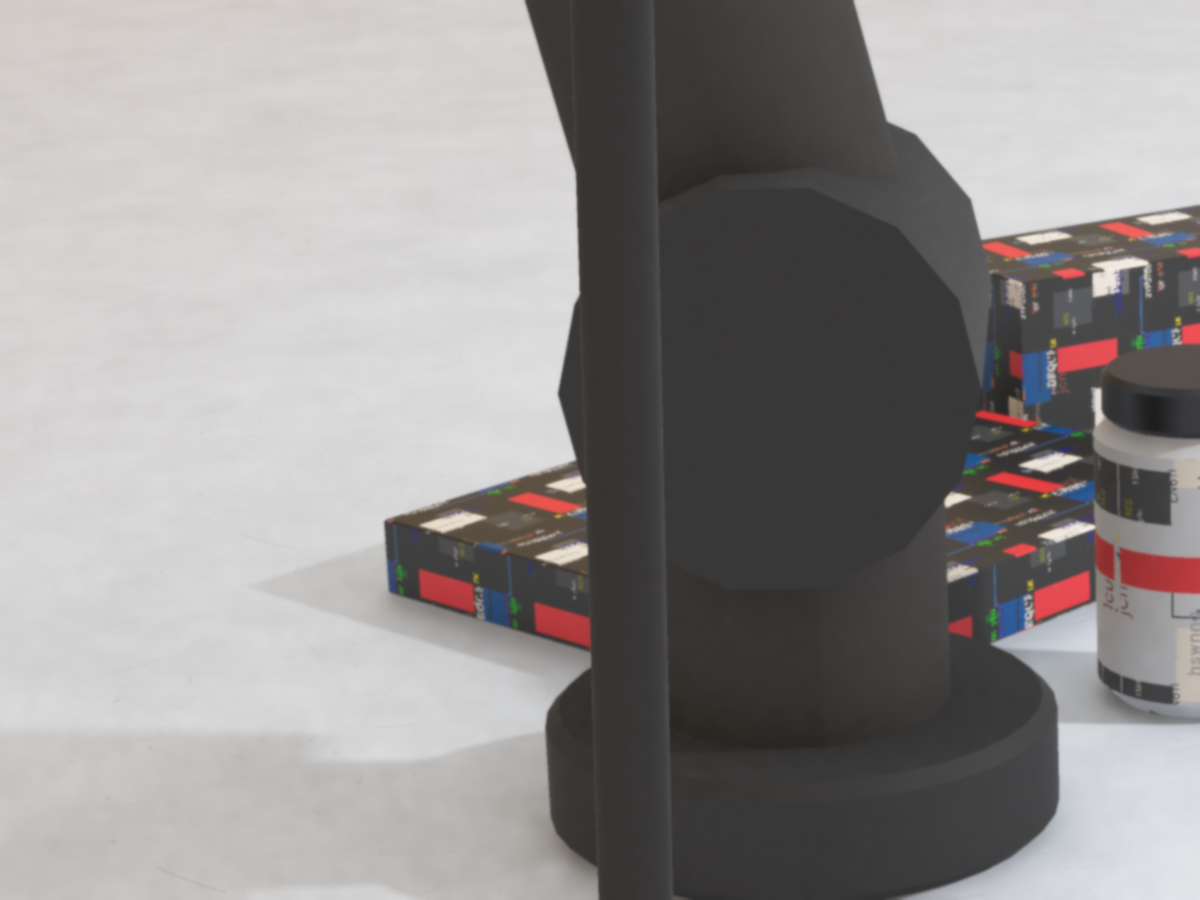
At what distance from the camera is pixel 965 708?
41.62 inches

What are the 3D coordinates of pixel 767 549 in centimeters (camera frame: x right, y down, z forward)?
(4.4, 2.6, 100.1)

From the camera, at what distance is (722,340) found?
986mm

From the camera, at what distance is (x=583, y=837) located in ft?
3.435

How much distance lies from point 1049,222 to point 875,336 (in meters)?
0.820

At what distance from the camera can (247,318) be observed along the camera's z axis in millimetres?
1688

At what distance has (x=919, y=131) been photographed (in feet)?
6.586

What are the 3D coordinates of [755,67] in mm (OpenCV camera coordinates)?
(40, -99, 987)

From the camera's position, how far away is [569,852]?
1064 mm

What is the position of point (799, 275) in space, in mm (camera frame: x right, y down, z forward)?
(51, -45, 979)

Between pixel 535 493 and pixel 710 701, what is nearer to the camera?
pixel 710 701

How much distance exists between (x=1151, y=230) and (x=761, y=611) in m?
0.455

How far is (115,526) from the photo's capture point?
1.391 metres

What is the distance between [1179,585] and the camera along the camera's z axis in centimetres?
112.4

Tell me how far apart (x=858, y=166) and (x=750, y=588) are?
0.115 meters

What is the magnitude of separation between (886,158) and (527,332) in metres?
0.628

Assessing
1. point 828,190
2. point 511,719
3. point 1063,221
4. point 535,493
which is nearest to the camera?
point 828,190

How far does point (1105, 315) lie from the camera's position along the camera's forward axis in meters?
1.380

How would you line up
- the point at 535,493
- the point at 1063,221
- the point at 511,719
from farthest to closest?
the point at 1063,221 → the point at 535,493 → the point at 511,719

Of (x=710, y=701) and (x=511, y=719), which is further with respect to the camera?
(x=511, y=719)

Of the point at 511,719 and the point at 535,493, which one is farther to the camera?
the point at 535,493

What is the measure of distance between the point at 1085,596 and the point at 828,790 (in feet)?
0.848

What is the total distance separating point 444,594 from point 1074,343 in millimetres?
260
